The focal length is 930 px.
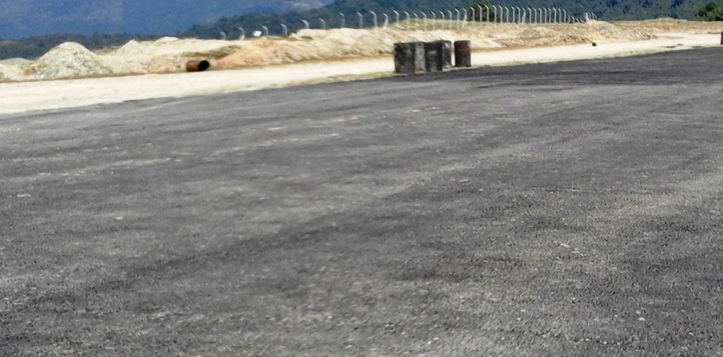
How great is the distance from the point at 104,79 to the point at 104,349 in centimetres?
2725

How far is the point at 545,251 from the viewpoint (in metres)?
6.75

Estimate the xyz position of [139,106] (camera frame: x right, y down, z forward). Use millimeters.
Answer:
(-4466, -1479, 19388)

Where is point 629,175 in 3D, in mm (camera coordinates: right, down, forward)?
(2841, -23, 9684)

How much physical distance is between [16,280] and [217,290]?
137cm

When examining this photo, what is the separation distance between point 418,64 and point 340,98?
34.3 ft

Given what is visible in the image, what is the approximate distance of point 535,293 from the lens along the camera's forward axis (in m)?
5.74

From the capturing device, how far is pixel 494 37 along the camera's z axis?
185 ft

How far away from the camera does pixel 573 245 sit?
272 inches

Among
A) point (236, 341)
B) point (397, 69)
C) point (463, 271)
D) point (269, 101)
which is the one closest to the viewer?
point (236, 341)

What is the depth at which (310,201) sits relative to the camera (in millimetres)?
8739

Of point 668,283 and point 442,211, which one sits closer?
point 668,283

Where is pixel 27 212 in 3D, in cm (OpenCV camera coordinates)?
(-289, 28, 853)

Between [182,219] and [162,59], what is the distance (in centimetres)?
2804

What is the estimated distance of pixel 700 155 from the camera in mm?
10944

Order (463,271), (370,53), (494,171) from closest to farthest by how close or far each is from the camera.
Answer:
(463,271) → (494,171) → (370,53)

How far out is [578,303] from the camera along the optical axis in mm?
5526

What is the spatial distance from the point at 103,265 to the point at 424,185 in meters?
3.67

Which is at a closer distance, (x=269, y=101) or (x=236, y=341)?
(x=236, y=341)

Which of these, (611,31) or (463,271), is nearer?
(463,271)

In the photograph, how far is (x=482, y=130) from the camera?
1364cm

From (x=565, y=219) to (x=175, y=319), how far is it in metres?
3.60

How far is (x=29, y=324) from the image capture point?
5.45 metres
